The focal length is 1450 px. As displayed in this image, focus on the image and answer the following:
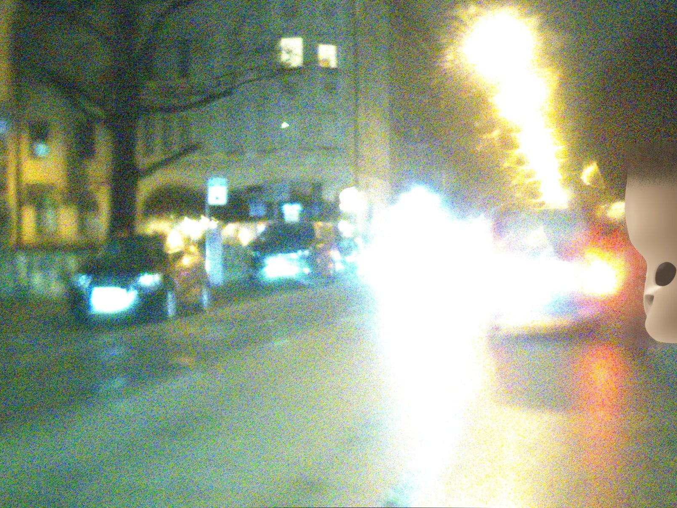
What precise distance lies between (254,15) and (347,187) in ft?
29.8

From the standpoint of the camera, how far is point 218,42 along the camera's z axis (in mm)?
68069

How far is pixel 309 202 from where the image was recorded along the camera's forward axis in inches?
2557

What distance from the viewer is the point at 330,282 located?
40.5 metres

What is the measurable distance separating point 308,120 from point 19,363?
161 feet

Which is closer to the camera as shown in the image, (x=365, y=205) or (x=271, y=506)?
(x=271, y=506)

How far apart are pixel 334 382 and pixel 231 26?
54.6m

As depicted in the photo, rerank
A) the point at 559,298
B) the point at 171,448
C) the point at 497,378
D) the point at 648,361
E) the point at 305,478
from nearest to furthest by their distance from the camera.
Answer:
the point at 305,478 < the point at 171,448 < the point at 497,378 < the point at 648,361 < the point at 559,298

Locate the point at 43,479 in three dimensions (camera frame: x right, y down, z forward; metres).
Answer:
(-1.87, 1.42, 9.21)

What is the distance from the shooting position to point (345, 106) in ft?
221

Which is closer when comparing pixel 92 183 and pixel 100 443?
pixel 100 443

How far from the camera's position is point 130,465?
32.0 ft

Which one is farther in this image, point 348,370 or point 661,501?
point 348,370

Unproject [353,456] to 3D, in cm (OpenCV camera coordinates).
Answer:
(11, 139, 998)

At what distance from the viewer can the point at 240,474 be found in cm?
921

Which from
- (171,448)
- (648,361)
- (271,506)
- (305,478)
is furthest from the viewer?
(648,361)

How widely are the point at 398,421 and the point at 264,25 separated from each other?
57.2 m

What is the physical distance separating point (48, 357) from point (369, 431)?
866cm

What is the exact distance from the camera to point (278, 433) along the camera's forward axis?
1133cm

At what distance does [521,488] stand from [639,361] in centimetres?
874

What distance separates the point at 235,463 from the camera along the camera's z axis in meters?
9.81

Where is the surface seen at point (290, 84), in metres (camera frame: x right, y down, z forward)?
(-2.21, -7.75, 66.74)

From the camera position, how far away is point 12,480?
9.19 m
